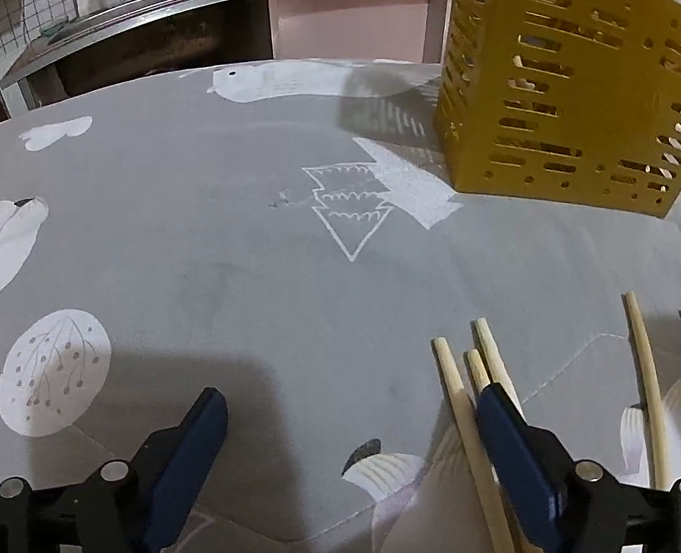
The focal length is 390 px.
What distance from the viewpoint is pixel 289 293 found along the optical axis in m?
0.146

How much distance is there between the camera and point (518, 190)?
0.187 meters

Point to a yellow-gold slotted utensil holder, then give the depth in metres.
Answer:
(580, 96), 0.141 metres

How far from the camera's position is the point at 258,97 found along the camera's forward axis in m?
0.243

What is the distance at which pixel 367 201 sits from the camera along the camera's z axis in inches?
6.98

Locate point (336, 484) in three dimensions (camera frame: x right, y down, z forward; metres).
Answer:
(-0.001, 0.060, 0.104)

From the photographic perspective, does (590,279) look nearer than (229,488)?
No

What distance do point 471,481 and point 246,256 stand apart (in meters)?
0.118

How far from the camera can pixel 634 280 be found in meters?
0.151

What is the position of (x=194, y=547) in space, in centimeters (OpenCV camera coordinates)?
(-4.3, 7.8, 8.9)

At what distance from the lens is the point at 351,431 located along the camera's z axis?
114 millimetres

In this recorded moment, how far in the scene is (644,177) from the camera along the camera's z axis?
16.8 centimetres

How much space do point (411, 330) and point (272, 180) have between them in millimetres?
101

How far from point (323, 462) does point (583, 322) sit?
0.372ft

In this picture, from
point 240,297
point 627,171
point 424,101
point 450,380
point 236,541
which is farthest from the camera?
point 424,101

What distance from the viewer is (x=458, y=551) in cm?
8.9

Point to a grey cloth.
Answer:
[223, 243]

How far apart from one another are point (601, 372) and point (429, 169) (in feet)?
0.423

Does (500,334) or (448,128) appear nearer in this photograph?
(500,334)
